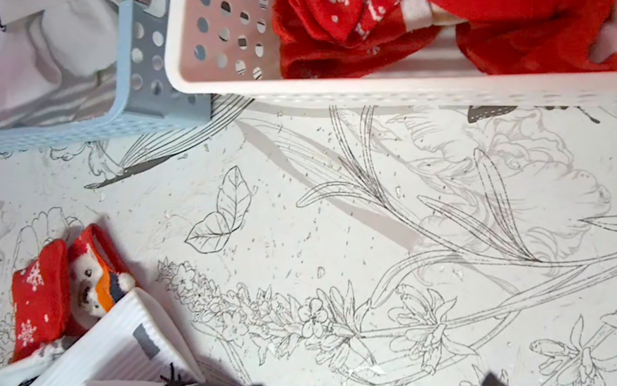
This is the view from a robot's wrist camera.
Camera-to-spot at pixel (355, 159) range? Report lengths in centimeters. Return JSON. Answer: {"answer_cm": 29.2}
Which is further off, the spot at pixel (80, 382) or the spot at pixel (393, 234)? Return JSON. Answer: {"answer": "spot at pixel (80, 382)"}
I'd like the distance from the camera to the spot at pixel (100, 164). Report lengths in centimeters. Return JSON. Answer: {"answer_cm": 41.3}
Which is farther away in this picture, the spot at pixel (372, 265) or the spot at pixel (575, 245)? Return JSON. Answer: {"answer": "spot at pixel (372, 265)"}
From where this photo was taken, how far away is the spot at pixel (368, 301)? Report lengths in centimeters. Return JSON. Answer: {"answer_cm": 28.6}
How far from the spot at pixel (393, 234) is the spot at pixel (368, 301)? Report lengths in centimeters. Return JSON. Answer: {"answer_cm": 4.0}
